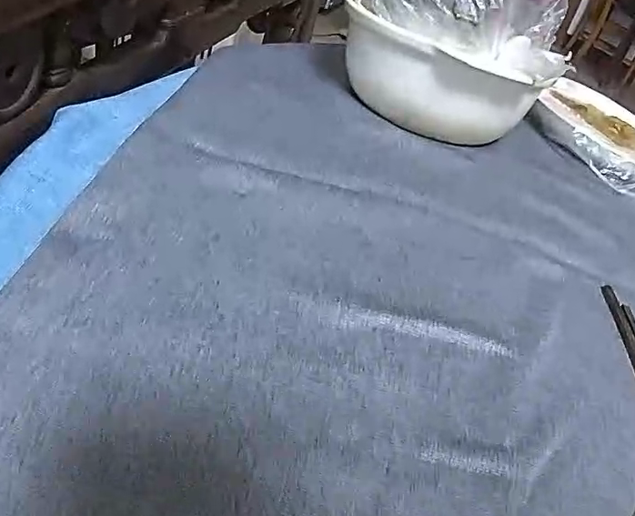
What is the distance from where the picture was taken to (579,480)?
0.219m

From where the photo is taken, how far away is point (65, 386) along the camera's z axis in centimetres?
19.9

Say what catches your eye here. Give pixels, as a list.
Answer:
- wrapped dish [614,134]

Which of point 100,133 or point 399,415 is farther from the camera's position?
point 100,133

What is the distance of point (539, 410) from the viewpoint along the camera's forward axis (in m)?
0.245

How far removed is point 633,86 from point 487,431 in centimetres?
453.4

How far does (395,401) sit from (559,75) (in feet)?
1.027

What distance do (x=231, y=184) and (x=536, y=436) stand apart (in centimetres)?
21.3

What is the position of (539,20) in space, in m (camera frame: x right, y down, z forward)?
(0.161, -0.189, 0.374)

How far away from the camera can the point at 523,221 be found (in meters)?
0.373

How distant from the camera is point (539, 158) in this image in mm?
469

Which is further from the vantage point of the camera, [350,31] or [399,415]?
[350,31]

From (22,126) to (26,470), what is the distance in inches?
8.73

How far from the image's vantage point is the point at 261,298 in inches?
10.12

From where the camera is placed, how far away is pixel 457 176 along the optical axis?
1.301 ft

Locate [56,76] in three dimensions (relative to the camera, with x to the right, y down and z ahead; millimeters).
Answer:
(-168, -129, 329)

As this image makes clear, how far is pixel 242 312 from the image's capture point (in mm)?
249

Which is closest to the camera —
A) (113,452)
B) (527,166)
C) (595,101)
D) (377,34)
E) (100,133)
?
(113,452)
